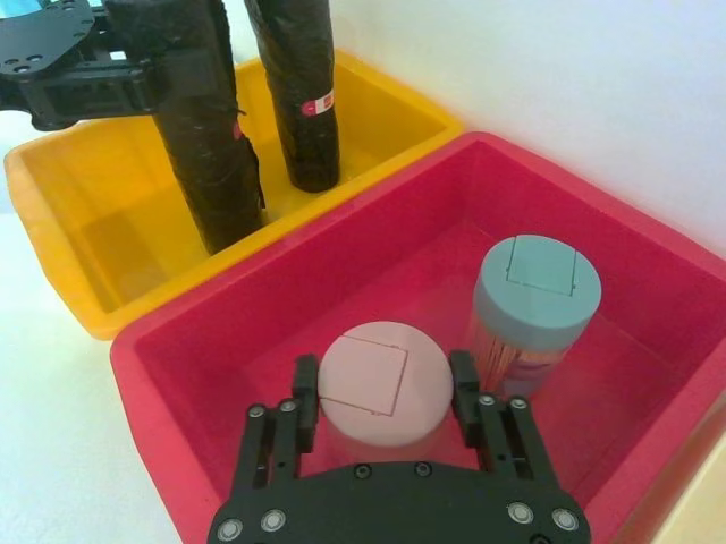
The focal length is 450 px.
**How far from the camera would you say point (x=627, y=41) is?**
about 20.7 cm

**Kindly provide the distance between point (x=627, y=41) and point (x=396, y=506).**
about 22.6 cm

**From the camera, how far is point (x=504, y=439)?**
about 13.2 cm

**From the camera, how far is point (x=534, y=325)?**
about 17.1 cm

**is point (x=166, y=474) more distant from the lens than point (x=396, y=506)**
yep

